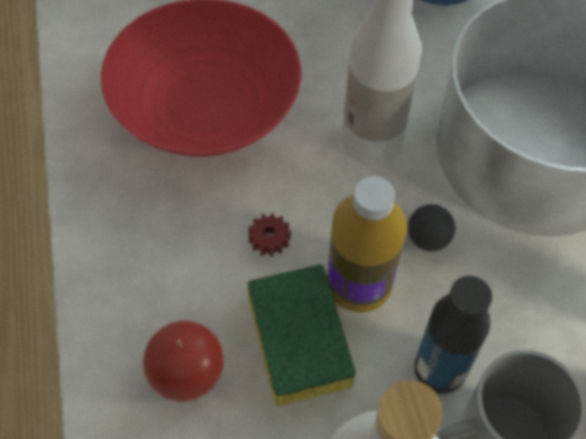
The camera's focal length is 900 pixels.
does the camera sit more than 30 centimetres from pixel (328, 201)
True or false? true
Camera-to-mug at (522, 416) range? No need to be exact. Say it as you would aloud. seventy-three centimetres
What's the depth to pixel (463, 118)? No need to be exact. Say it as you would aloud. seventy-six centimetres
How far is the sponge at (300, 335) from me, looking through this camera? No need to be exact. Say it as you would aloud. seventy-three centimetres
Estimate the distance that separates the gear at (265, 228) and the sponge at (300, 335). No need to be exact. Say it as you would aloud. twelve centimetres
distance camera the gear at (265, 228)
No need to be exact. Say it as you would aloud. eighty centimetres
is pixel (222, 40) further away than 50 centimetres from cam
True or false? true
